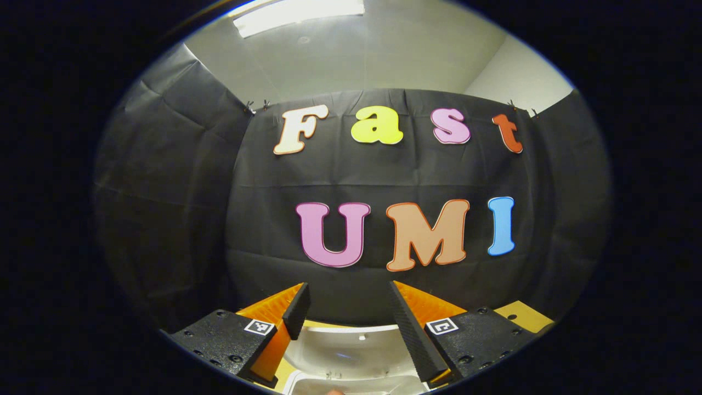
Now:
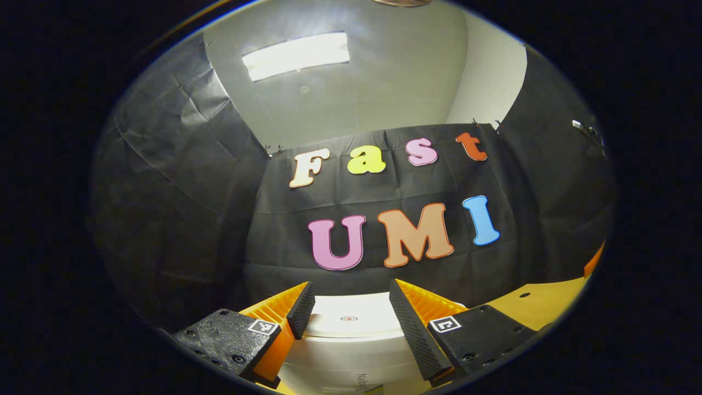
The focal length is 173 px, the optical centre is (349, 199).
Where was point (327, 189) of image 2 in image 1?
[322, 160]
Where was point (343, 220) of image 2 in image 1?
[341, 208]
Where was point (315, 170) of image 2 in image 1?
[307, 132]
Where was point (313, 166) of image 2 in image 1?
[306, 127]
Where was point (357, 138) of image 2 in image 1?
[367, 95]
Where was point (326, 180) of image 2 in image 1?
[321, 147]
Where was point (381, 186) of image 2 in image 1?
[395, 164]
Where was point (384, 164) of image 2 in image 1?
[401, 134]
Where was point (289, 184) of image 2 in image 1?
[274, 150]
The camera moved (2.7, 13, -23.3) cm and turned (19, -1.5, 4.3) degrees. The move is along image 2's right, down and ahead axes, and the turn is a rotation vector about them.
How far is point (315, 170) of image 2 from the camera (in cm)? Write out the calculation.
In image 1: (307, 132)
Lens distortion: too large to triangulate
Depth ≈ 103.1 cm
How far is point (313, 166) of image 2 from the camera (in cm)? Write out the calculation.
In image 1: (306, 127)
Lens distortion: too large to triangulate
Depth ≈ 104.8 cm
